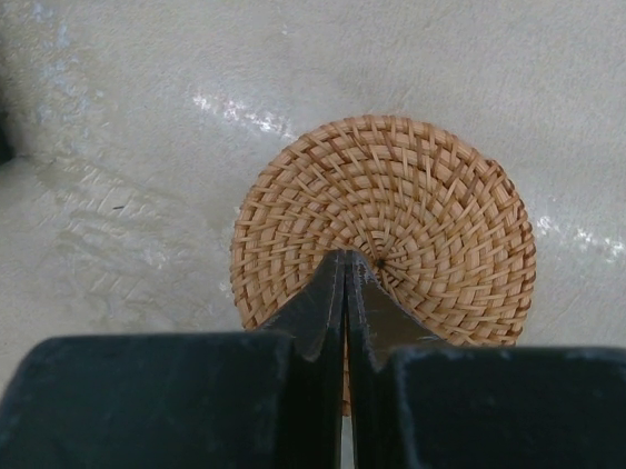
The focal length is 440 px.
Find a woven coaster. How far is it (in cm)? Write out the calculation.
Location: (389, 188)
Edge pixels: (239, 216), (533, 238)
Apparent span = √((533 − 239)² + (238 − 216)²) = 295 px
Real span ≈ 10.2 cm
Depth = focal length × real span ÷ apparent span = 440 × 10.2 ÷ 295 = 15.2 cm
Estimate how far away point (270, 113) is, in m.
0.163
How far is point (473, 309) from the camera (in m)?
0.150
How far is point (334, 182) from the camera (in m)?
0.152
